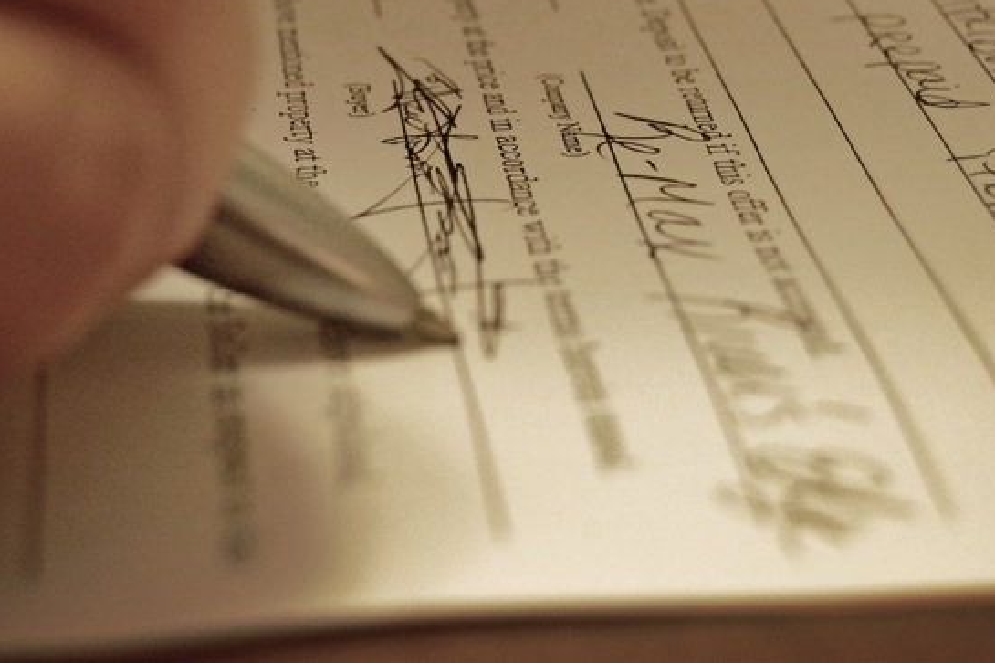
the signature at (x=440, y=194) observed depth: 23.3 cm
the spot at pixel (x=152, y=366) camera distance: 20.8 cm
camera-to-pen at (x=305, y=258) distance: 20.6 cm
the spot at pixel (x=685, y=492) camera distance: 19.9 cm
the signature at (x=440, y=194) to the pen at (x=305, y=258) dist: 3.0 cm
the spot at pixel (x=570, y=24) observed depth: 26.4 cm
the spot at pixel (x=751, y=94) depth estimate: 25.1 cm
